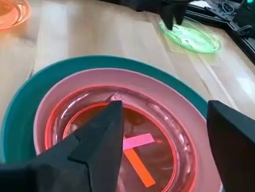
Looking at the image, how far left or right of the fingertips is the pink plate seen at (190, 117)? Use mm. 51mm right
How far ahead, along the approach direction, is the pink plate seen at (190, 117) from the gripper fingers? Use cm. approx. 17.9cm
